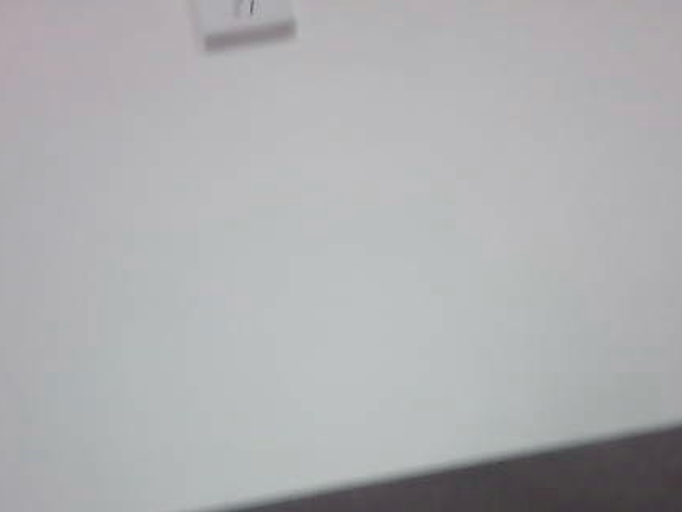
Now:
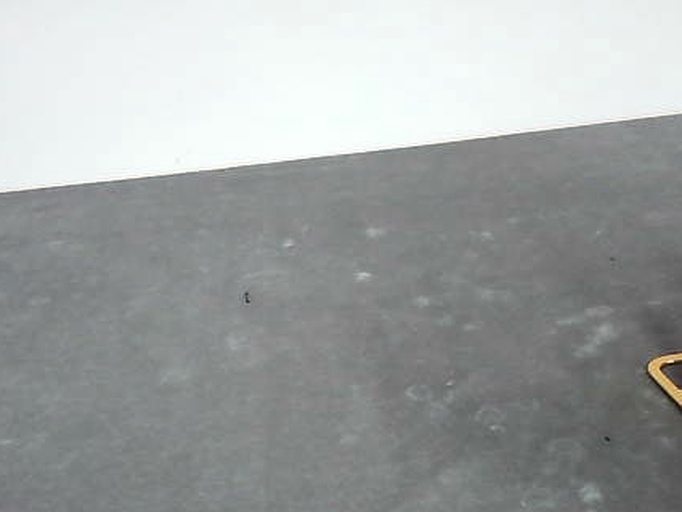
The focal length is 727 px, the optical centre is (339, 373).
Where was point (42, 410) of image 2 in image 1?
out of view
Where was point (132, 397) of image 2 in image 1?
out of view
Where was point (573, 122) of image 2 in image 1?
[572, 441]
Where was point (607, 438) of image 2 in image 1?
out of view
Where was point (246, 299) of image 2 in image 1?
out of view
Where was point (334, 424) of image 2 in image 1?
out of view
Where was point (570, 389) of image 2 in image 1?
out of view
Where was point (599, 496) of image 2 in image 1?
out of view
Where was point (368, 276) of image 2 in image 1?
out of view
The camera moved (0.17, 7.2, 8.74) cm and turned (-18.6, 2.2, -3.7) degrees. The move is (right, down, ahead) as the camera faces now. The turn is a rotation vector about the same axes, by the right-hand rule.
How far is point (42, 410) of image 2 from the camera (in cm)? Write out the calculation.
Match in image 1: out of view, so can't triangulate
Estimated depth ≈ 37.8 cm
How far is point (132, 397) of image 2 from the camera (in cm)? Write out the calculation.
Match in image 1: out of view, so can't triangulate
Estimated depth ≈ 38.1 cm
